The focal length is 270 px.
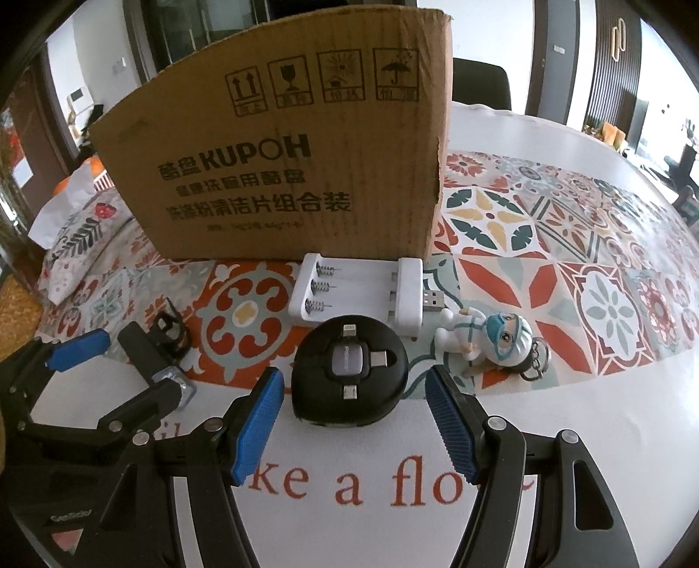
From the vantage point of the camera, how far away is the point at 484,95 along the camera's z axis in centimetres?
51.4

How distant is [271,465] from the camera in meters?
0.113

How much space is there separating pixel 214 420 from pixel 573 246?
27.7 centimetres

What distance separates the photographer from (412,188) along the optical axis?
120mm

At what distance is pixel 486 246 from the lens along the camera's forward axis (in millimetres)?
183

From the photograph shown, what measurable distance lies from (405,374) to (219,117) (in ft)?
0.490

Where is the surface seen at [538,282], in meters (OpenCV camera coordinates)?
(0.133, -0.013, 0.160)

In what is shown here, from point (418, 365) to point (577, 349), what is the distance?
111mm

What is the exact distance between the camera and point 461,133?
322 mm

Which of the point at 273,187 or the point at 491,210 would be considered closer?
the point at 273,187

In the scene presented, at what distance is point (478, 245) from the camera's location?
0.183 m

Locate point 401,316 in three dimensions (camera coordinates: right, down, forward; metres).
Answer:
(0.025, 0.008, 0.138)

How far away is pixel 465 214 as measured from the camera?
8.09 inches

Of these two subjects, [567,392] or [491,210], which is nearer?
[567,392]

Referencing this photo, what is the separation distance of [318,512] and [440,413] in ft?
0.256

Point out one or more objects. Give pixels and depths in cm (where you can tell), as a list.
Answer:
- white battery charger [356,295]: 15.9 cm
- round black cable reel [350,372]

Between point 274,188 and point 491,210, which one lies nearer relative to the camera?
point 274,188

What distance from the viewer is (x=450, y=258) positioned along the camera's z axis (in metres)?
0.178
